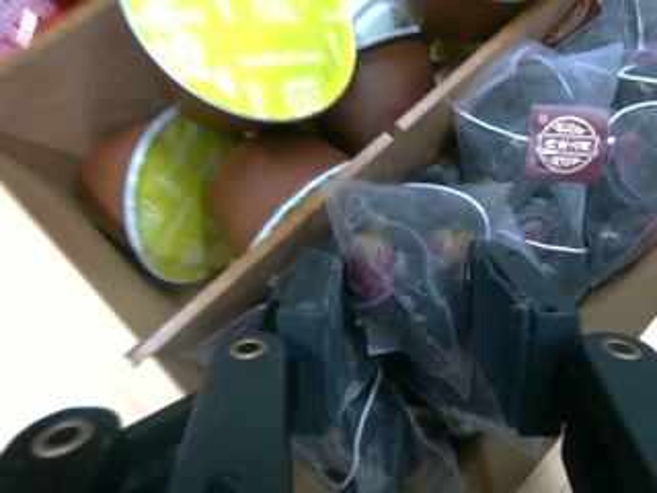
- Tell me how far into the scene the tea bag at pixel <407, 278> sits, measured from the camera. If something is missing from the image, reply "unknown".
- 8.6 cm.
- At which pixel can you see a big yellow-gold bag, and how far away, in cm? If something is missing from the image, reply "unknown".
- unknown
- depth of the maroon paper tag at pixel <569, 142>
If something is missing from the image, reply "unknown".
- 11.3 cm.
